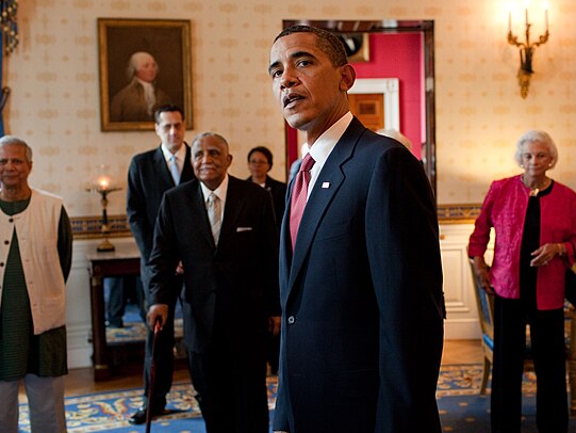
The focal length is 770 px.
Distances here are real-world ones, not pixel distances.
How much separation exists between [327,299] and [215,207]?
2.07 meters

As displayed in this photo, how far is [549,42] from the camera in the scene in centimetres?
655

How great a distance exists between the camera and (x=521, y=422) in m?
4.38

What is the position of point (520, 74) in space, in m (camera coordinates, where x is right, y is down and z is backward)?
(2.01, -1.23, -6.54)

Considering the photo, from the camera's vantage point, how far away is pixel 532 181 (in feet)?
13.1

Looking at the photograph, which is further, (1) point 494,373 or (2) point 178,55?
(2) point 178,55

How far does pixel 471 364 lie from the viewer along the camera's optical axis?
230 inches

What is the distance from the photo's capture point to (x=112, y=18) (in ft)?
20.2

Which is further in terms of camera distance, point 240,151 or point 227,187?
point 240,151

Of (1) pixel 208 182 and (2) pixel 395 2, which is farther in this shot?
(2) pixel 395 2

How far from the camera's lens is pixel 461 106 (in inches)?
260

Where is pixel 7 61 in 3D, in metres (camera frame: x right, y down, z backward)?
(-2.17, -1.20, -6.08)

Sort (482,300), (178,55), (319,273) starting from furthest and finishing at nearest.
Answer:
(178,55) → (482,300) → (319,273)

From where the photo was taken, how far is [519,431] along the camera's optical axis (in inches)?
160

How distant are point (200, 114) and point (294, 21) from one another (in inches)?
43.8

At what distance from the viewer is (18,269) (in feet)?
12.0

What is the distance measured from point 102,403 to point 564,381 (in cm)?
292

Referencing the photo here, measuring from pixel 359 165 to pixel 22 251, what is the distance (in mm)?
2406

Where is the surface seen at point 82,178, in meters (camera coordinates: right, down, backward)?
(-1.63, -0.30, -6.21)

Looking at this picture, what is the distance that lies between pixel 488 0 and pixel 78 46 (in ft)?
11.3

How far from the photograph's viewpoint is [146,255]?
16.0ft

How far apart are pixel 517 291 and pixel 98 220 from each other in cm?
352

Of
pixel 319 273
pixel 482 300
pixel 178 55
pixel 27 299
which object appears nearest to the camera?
pixel 319 273
